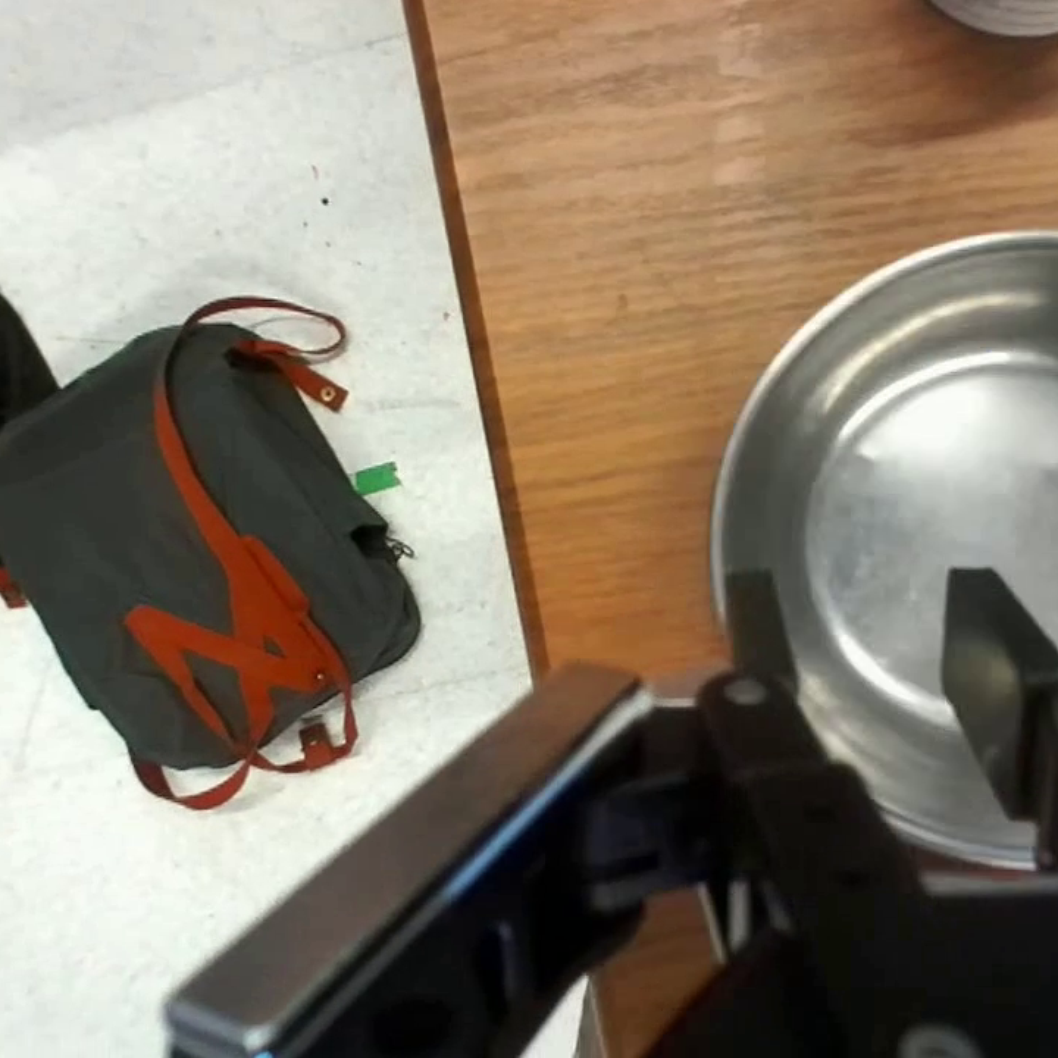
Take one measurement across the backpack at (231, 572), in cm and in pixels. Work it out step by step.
True span ≈ 41.3 cm
Edge pixels: (95, 368), (351, 751)
Span in pixels = √((351 - 95)² + (751 - 368)²) = 461 px
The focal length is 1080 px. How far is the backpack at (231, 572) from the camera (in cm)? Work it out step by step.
Distance = focal length · true span / span in pixels = 1080 · 41.3 / 461 = 96.8 cm
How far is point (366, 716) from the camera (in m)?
1.04
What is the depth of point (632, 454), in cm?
26.6
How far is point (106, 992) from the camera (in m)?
1.07
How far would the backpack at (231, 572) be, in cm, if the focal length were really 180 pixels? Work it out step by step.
Distance = focal length · true span / span in pixels = 180 · 41.3 / 461 = 16.1 cm
